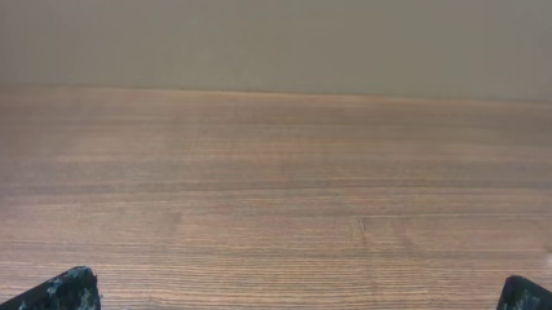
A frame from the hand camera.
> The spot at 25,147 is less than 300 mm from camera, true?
No
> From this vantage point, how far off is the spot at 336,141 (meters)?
0.502 m
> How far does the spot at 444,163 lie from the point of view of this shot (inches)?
18.2 in
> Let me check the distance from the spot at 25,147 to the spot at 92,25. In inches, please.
8.0 in
